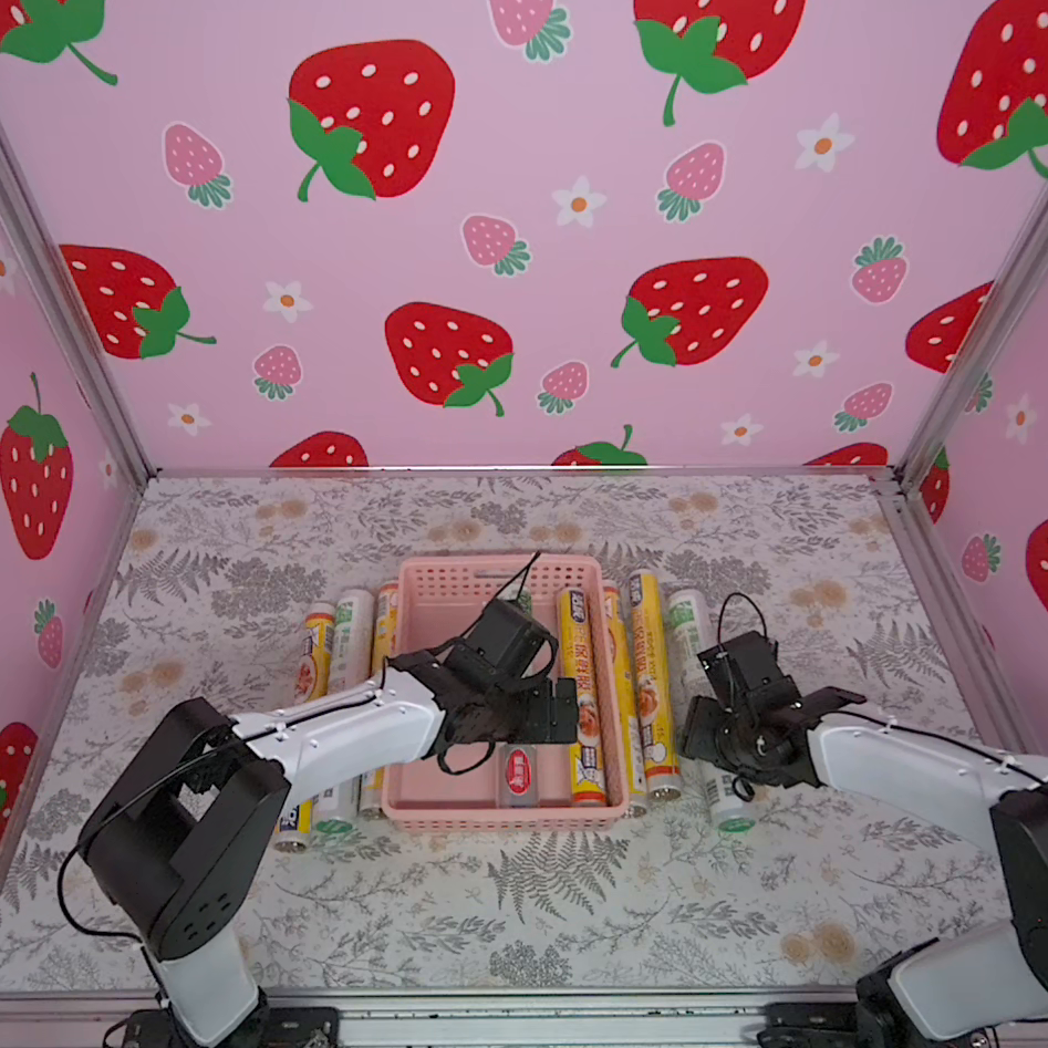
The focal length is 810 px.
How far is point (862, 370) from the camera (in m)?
1.141
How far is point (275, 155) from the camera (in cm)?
91.2
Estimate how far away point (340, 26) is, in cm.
81.9
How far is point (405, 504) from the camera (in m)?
1.199
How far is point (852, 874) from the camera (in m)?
0.861
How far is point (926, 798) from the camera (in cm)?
55.3
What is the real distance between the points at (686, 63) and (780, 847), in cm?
83.6
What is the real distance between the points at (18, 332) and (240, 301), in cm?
27.7
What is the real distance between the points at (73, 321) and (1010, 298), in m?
1.185
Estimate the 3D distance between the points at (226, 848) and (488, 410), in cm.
82.9
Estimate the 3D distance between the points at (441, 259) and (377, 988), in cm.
82.7
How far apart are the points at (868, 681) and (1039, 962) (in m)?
0.568
